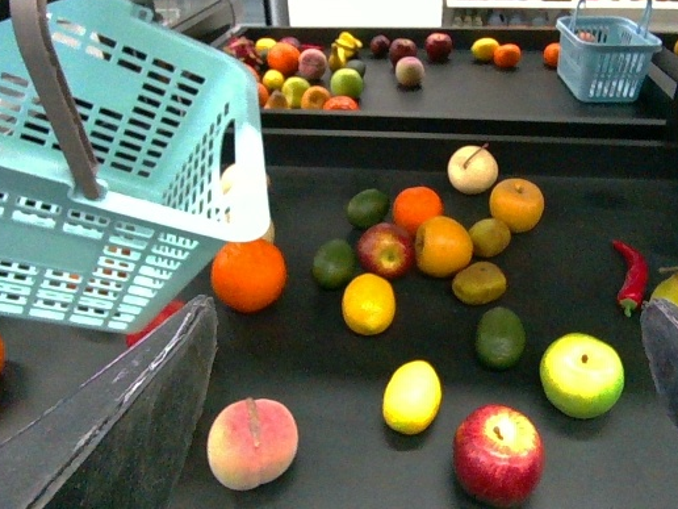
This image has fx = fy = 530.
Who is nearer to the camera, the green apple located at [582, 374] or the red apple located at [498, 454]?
The red apple
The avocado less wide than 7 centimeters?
Yes
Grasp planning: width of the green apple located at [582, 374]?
About 8.6 centimeters
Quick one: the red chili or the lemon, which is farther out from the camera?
The red chili
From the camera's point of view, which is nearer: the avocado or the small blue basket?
The avocado
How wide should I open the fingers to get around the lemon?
About 6.1 centimeters
